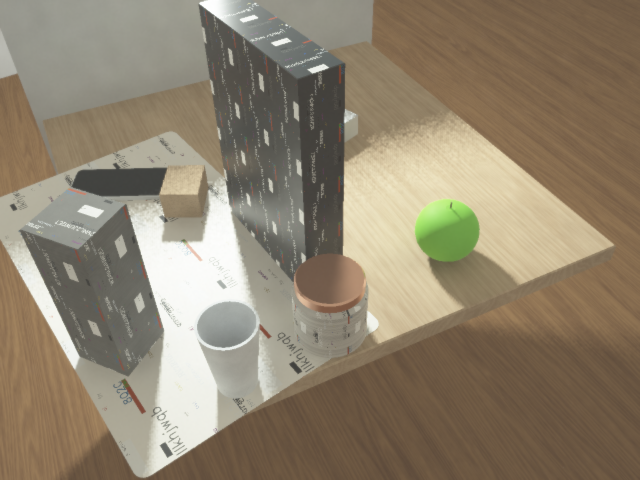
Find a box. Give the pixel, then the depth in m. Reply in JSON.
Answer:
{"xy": [184, 191], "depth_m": 0.885}

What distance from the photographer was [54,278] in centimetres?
62.8

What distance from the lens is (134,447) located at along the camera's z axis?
64.7 cm

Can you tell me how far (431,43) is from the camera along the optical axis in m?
3.26

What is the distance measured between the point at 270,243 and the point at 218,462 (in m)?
0.97

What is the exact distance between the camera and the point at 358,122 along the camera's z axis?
1.09 metres

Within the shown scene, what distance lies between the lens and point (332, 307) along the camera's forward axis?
662 mm

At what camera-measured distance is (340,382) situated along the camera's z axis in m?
1.76

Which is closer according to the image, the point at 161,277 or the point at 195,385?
the point at 195,385

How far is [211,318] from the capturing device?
66.1 centimetres

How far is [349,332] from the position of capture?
694 mm

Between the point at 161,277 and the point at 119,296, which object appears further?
the point at 161,277

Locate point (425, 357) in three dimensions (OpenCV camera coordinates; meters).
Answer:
(0.308, 0.343, 1.818)

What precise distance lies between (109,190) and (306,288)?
16.78 inches

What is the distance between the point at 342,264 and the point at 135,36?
64.7cm

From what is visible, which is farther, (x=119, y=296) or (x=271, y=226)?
(x=271, y=226)

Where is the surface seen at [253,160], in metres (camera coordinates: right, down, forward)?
(-0.081, -0.097, 0.758)

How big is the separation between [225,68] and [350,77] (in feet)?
1.73
